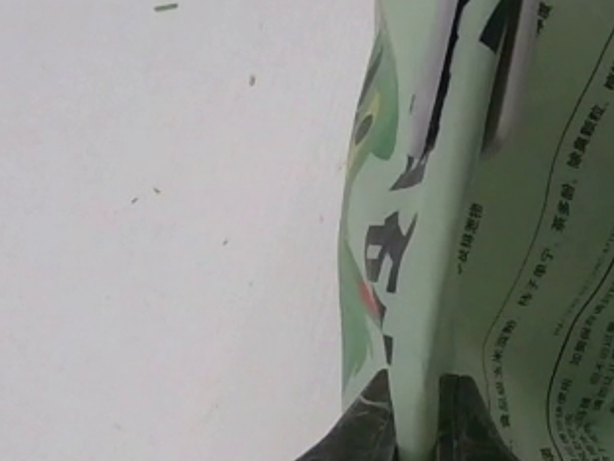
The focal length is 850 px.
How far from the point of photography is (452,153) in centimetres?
11.1

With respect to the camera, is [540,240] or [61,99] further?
[61,99]

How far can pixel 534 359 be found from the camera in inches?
7.67

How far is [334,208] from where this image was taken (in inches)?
13.12

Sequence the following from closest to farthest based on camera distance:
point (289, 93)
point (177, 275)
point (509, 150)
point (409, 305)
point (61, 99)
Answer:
1. point (409, 305)
2. point (509, 150)
3. point (289, 93)
4. point (177, 275)
5. point (61, 99)

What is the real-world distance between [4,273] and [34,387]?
2.12 inches

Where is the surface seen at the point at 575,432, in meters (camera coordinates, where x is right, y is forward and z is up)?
(0.067, 0.204, -0.051)

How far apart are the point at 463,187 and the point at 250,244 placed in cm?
24.5

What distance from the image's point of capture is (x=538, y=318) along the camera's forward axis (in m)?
0.191

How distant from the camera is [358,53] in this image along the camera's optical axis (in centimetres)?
32.7

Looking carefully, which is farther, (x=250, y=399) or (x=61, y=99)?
(x=61, y=99)

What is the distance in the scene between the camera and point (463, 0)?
11.3cm

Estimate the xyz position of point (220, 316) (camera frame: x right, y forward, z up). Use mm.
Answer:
(-34, 361, -36)

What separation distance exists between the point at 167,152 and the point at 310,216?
0.237 feet

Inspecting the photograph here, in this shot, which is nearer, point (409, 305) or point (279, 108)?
point (409, 305)

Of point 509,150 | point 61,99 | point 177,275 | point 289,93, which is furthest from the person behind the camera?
point 61,99

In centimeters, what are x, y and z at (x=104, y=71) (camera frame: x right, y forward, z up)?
(-8.3, 38.7, 6.6)

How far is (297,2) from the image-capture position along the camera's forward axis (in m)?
0.340

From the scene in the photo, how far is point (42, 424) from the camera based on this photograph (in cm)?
41.1

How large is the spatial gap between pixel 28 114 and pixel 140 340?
0.114 m

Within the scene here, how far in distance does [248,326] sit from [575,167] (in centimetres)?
19.7

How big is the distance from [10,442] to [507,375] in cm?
30.1

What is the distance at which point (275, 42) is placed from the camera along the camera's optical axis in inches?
13.59
